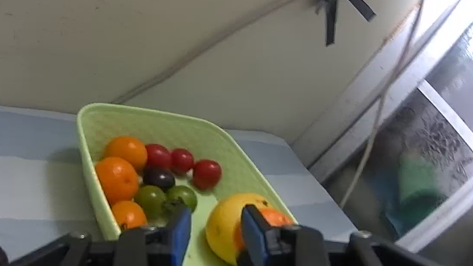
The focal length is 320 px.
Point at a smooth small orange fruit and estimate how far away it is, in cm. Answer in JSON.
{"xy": [129, 148], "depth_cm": 24.9}
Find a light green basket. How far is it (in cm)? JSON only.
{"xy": [101, 123], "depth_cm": 25.1}
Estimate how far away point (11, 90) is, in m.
0.245
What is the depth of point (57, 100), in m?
0.283
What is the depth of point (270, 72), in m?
0.426
